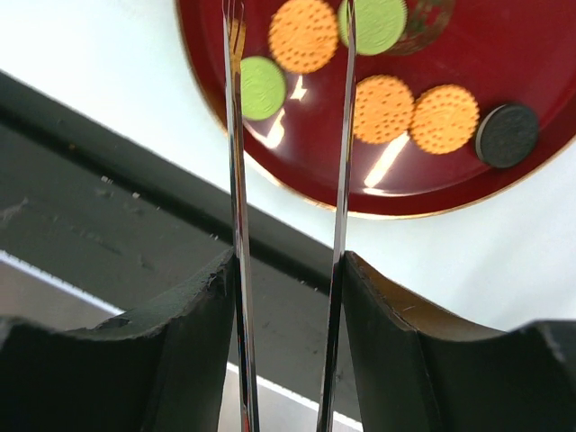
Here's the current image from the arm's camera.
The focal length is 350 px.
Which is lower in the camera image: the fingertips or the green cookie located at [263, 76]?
the fingertips

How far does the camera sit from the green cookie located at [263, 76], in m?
0.254

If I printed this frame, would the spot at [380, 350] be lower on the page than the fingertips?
yes

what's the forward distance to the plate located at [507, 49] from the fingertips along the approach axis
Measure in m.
0.163

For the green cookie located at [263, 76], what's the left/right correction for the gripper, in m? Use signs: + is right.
-0.020

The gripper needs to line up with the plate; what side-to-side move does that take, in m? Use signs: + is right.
+0.151

